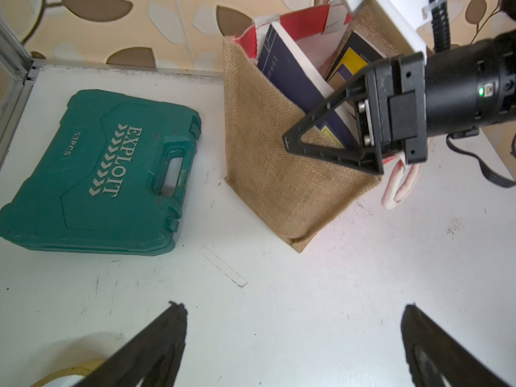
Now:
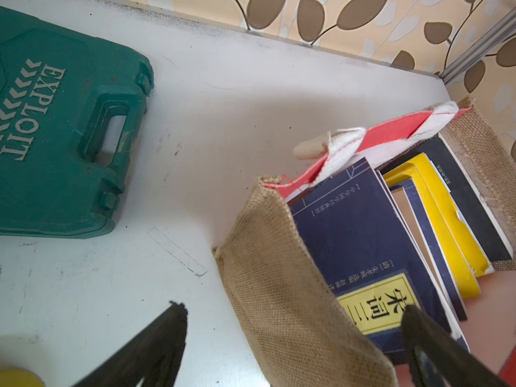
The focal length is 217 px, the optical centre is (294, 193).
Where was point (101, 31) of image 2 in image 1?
[163, 95]
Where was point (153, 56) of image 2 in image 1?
[201, 109]
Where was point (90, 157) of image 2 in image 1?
[158, 191]
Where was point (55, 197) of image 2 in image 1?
[137, 222]
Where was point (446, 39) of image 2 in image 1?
hidden
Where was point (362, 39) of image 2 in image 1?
hidden
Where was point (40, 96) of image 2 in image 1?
[126, 149]
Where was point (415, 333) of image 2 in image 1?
on the gripper
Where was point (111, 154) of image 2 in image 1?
[173, 188]
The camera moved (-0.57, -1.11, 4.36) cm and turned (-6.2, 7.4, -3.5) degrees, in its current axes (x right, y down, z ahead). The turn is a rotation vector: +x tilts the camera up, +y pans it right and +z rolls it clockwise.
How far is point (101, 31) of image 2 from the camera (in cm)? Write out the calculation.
In image 1: (163, 95)
Lens distortion: small, but non-square pixels can throw off triangulation
Depth by eye: about 35.5 cm
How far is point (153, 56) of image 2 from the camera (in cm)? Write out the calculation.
In image 1: (201, 109)
Lens distortion: small, but non-square pixels can throw off triangulation
Depth by eye: about 37.3 cm
